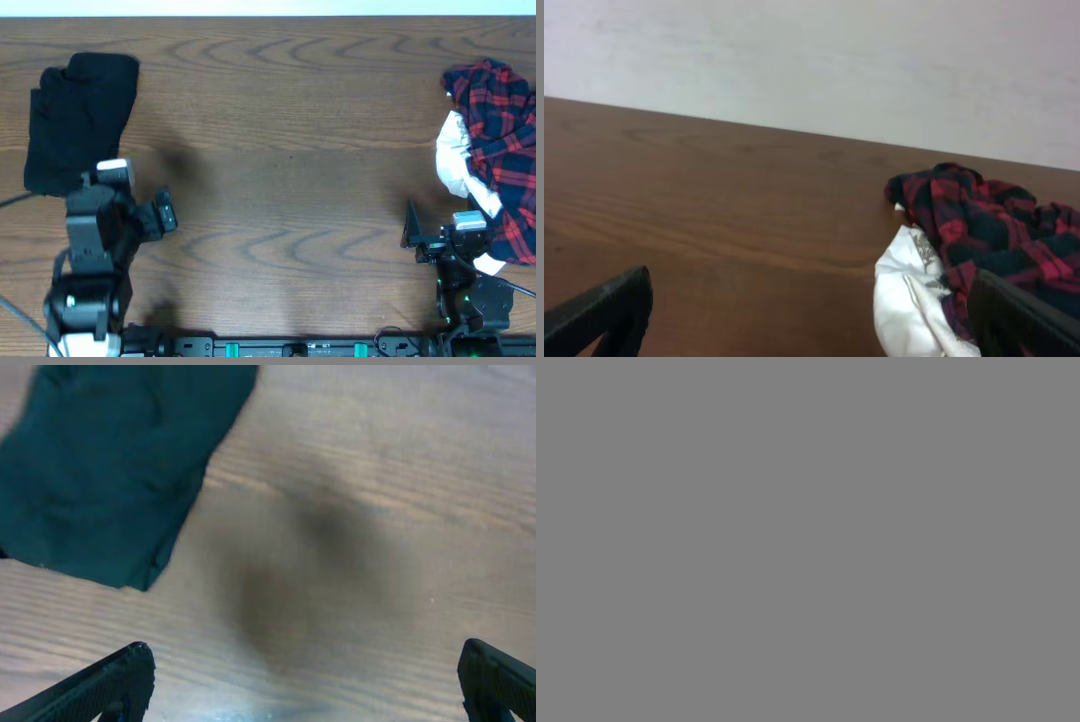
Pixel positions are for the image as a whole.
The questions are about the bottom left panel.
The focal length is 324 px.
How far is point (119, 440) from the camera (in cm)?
29.0
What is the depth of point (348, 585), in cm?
29.2
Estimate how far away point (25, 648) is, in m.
0.26
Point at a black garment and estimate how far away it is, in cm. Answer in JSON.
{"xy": [110, 464], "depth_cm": 27.9}
